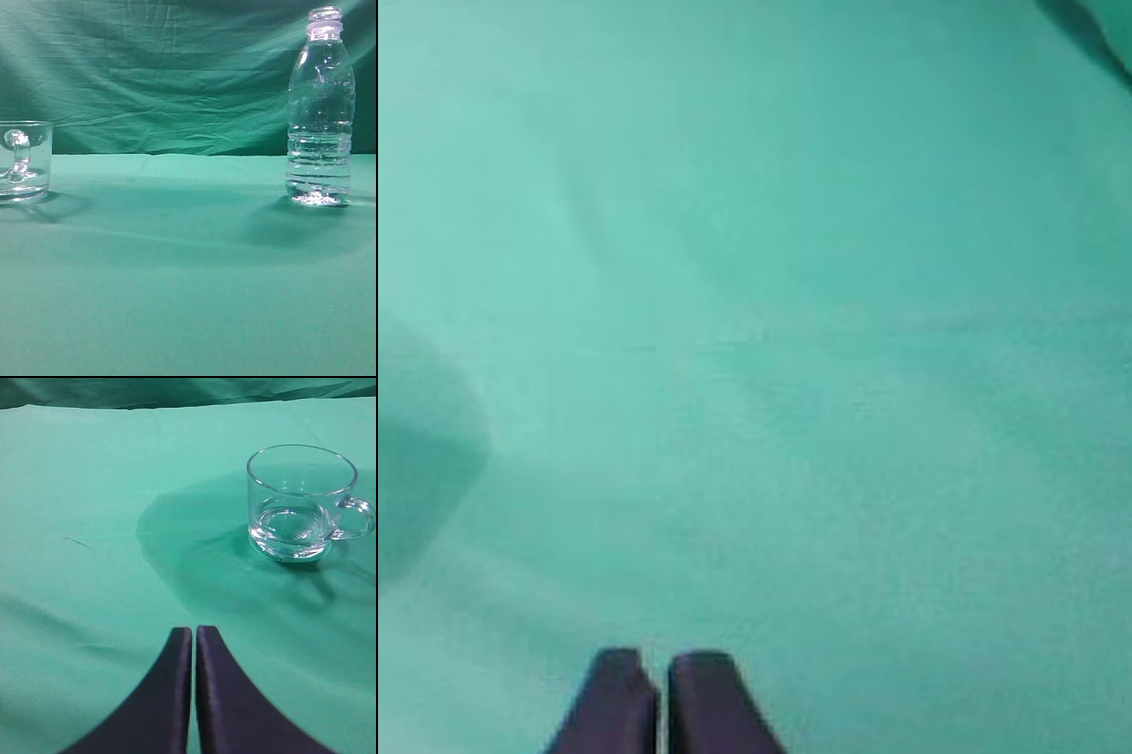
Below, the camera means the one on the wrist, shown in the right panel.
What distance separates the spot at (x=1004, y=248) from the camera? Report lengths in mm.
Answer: 417 mm
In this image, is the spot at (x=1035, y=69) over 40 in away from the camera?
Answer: No
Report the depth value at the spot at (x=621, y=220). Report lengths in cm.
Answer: 44.2 cm
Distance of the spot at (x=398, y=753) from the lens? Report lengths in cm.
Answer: 26.4 cm
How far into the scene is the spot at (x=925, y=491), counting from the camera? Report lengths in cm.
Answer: 32.3 cm
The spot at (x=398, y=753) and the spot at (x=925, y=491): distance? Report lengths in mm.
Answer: 148 mm
